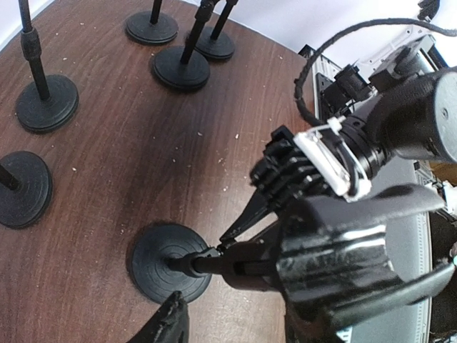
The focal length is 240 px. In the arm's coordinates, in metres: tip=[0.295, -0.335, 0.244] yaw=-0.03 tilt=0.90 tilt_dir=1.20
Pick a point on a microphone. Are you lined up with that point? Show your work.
Microphone: at (46, 105)
Spot straight below the gripper: (172, 283)
Gap right in the picture ≈ -0.229 m
Gap up in the picture ≈ 0.222 m
Picture right, in the arm's axes = (cos(yaw), sin(yaw)) = (cos(-0.03), sin(-0.03)) = (1.000, -0.030)
Picture up, in the arm's axes = (-sin(yaw), cos(yaw)) = (0.030, 1.000)
Move = gap right · picture right + gap up · picture up = -0.229 · (1.000, -0.030) + 0.222 · (0.030, 1.000) = (-0.222, 0.229) m
New position = tip + move = (0.295, -0.335) + (-0.222, 0.229) = (0.073, -0.106) m
Length of the move = √((-0.222)² + 0.229²) = 0.319 m
Lined up (within 0.02 m)? 0.319 ≥ 0.02, so no
